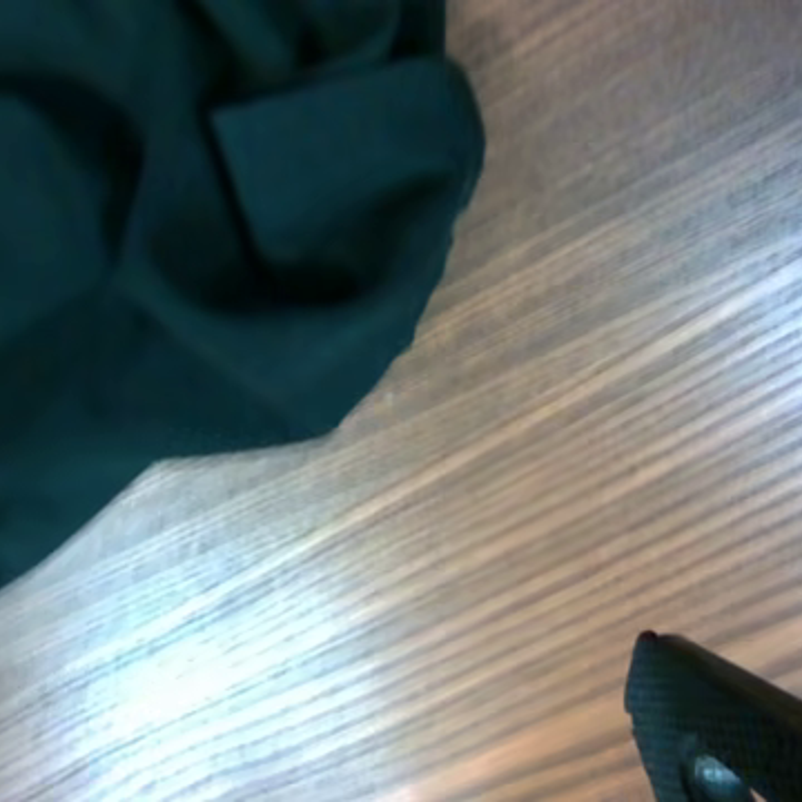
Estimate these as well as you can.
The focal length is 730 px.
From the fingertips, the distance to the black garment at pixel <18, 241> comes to 0.151 metres.
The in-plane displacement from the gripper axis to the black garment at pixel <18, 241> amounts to 0.077 metres to the left and 0.028 metres up.
